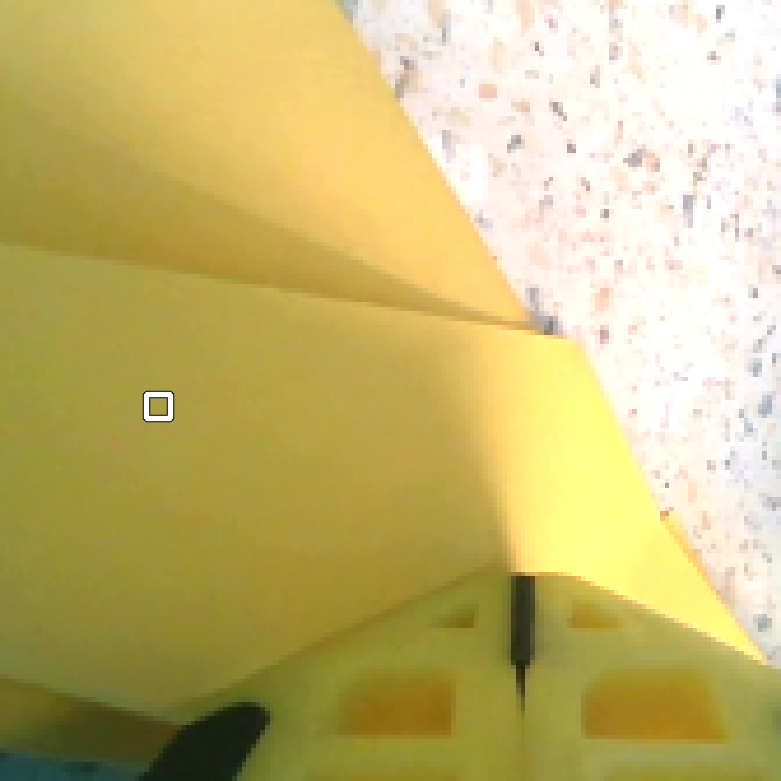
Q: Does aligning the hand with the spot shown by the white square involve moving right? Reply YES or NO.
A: NO
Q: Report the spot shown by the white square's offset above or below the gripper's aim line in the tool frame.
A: 3.6cm up
